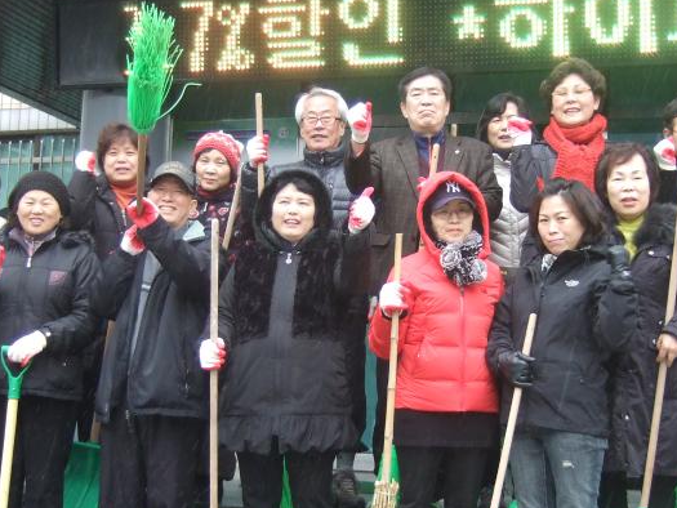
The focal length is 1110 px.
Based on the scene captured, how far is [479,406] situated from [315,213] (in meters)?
1.09

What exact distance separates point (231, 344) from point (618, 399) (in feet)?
5.23

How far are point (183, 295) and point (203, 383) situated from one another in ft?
1.37

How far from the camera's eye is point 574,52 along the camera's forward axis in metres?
6.15

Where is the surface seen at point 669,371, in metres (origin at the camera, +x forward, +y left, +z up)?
(4.36, -1.31, -0.47)

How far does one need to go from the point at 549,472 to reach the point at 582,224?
0.99m

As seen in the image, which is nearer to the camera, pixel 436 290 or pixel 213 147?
pixel 436 290

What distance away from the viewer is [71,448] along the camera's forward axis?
5.23m

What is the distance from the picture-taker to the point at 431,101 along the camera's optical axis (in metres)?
5.04

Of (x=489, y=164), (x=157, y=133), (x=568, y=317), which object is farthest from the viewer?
(x=157, y=133)

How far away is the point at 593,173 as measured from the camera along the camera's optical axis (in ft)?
15.9

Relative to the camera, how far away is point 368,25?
645 cm

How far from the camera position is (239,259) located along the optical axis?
4801 millimetres

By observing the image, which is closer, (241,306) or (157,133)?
(241,306)

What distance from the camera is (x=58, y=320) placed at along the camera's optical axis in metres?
5.00

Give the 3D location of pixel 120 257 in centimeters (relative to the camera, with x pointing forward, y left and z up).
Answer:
(490, 96, -1)

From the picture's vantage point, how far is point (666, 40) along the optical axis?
5.99 m

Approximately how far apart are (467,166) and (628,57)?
5.19 ft

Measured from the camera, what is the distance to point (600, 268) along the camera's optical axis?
4.29 metres

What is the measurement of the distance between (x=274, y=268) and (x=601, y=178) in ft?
4.64

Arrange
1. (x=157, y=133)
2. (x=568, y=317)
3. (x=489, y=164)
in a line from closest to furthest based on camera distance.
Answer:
(x=568, y=317), (x=489, y=164), (x=157, y=133)

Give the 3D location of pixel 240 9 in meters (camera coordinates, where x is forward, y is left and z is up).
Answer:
(6.66, 0.58, 1.46)
